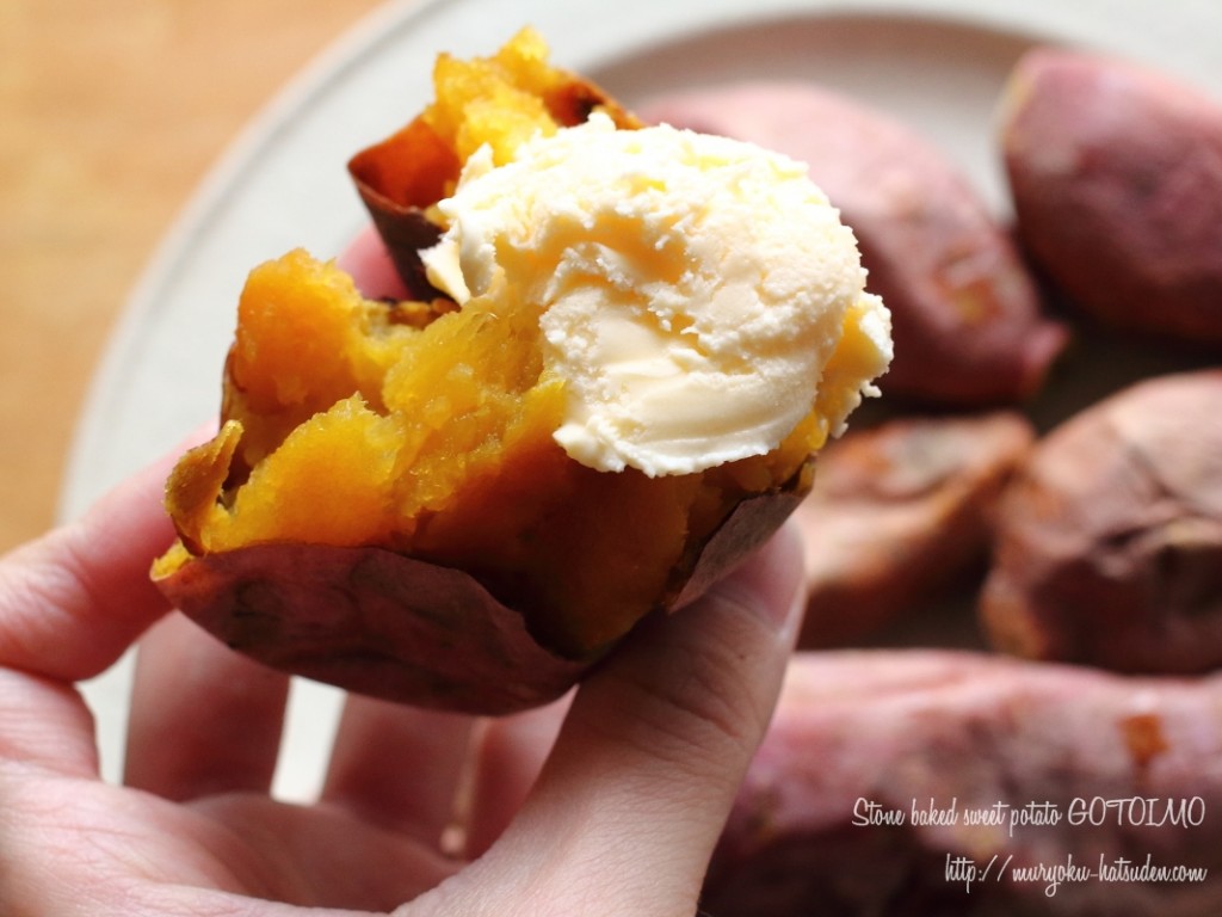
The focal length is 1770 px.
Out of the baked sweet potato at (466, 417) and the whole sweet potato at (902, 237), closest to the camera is the baked sweet potato.
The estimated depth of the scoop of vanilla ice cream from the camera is 179mm.
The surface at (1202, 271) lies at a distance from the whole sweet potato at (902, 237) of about 52mm.
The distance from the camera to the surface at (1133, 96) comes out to 305mm.
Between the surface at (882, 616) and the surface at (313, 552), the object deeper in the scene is the surface at (882, 616).
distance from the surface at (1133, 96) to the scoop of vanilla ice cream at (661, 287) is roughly 158mm
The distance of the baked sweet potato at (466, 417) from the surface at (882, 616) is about 151mm.
